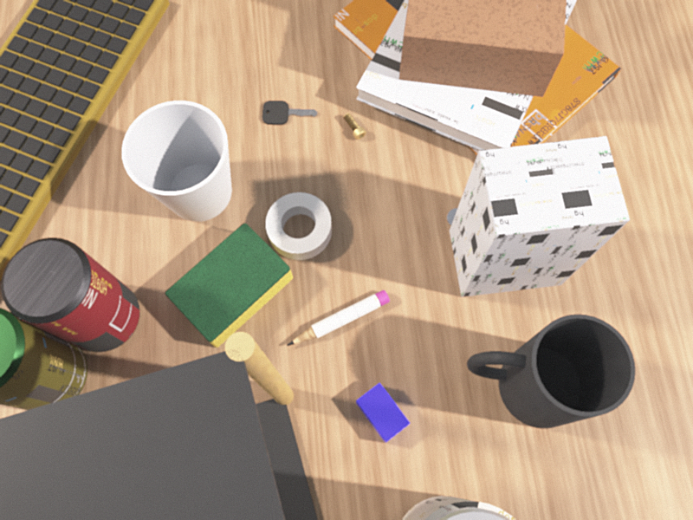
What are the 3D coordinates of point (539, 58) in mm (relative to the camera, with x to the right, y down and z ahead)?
(166, -173, 561)

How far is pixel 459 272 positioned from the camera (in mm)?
587

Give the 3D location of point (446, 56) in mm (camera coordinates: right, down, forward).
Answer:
(89, -180, 578)

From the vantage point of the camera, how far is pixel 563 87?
0.64 m

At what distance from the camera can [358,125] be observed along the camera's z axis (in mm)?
640

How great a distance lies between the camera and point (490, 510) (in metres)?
0.39

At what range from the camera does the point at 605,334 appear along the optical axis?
1.562ft

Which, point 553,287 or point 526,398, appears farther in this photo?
point 553,287

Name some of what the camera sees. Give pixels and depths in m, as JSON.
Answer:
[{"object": "block", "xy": [382, 412], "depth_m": 0.541}, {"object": "cup", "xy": [180, 159], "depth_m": 0.620}, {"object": "sponge", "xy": [229, 284], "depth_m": 0.567}, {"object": "can", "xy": [69, 295], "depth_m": 0.472}]

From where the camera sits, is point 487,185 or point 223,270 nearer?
point 487,185

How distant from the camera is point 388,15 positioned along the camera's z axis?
26.44 inches

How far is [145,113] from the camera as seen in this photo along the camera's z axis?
1.819 ft

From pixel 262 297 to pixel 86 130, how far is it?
0.826ft

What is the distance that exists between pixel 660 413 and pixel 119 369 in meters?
0.47

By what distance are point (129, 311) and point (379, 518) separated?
273 millimetres

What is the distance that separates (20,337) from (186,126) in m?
0.23

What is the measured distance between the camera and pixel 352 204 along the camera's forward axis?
2.043 feet
